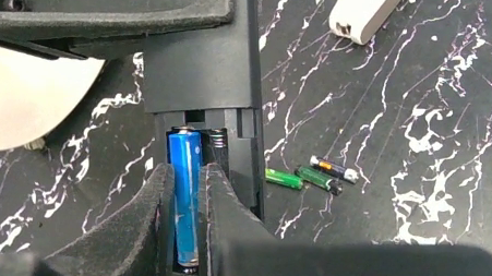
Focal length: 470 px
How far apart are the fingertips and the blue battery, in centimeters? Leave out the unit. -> 1.3
